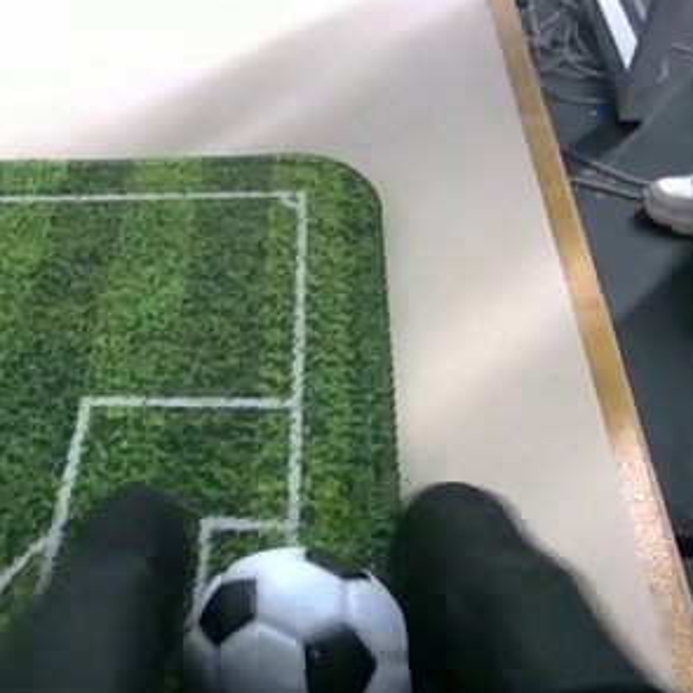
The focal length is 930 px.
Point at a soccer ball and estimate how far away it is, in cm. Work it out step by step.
Pixel: (297, 665)
Endpoints: (184, 669), (409, 669)
Size in the image = 409 - 184 = 225 px
True size ~ 2.0 cm
Distance = focal length * true size / size in the image = 930 * 2.0 / 225 = 8.3 cm
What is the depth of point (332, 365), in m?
0.14
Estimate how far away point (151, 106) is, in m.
0.20
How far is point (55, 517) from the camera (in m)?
0.12
